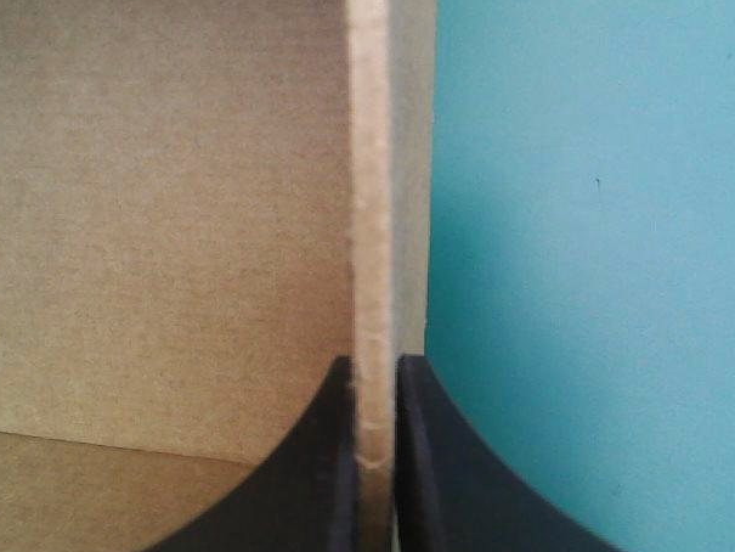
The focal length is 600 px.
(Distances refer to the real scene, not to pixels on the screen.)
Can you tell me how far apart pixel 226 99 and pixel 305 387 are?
0.089 meters

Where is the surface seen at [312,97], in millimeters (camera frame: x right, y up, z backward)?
(-15, 50, -165)

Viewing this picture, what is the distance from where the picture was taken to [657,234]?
288 mm

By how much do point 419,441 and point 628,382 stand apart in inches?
9.16

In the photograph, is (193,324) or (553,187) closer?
(193,324)

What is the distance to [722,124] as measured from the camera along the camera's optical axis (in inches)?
11.12

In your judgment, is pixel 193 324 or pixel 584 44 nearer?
pixel 193 324

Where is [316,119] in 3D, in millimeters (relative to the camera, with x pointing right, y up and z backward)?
(-14, 44, -167)

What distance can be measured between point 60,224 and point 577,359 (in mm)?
232

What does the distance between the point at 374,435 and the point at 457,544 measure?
3.1 centimetres

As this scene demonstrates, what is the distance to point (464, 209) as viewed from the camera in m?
0.315

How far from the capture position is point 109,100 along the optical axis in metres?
0.172

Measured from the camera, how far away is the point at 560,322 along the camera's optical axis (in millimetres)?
299

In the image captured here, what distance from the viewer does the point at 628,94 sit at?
29.5 cm

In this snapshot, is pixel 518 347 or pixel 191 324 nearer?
pixel 191 324

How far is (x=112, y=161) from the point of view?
6.98 inches

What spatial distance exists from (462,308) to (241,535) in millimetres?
256

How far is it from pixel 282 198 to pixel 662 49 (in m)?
0.225

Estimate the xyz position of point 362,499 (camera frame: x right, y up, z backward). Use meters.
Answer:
(-0.001, -0.035, -0.097)

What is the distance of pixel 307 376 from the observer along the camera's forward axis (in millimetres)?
188

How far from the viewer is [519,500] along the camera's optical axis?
74 mm
